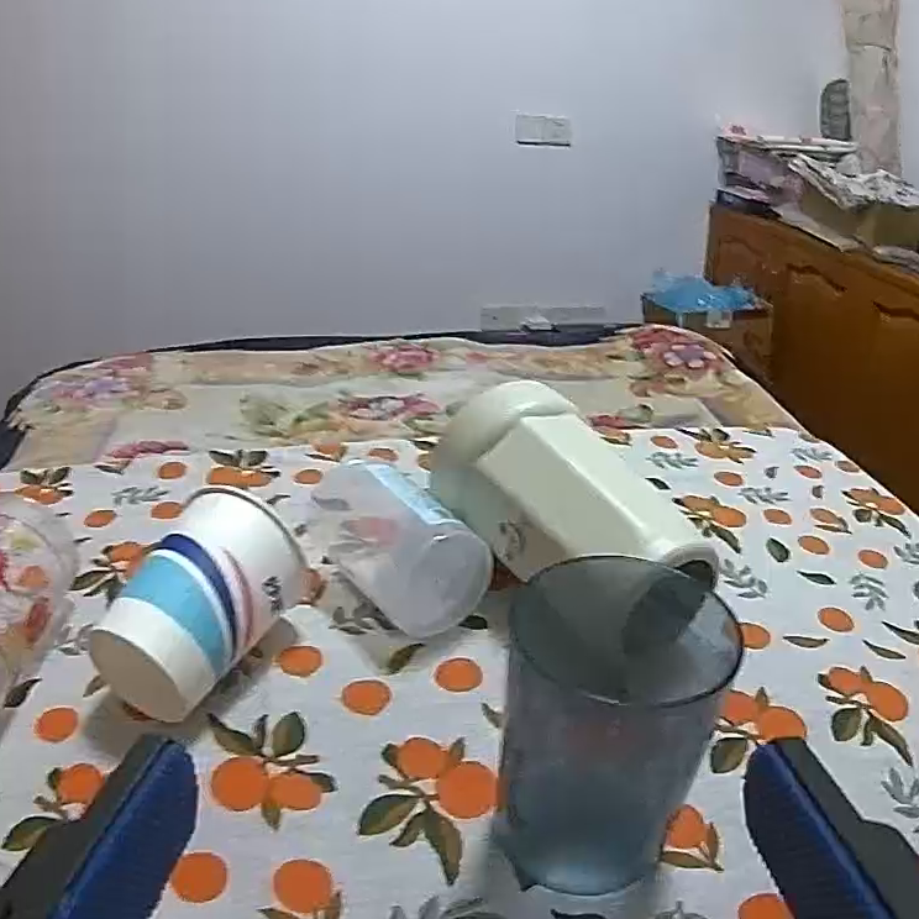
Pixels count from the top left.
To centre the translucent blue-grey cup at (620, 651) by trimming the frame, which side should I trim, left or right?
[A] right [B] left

B

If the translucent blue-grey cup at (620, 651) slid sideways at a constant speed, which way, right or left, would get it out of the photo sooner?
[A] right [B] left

A

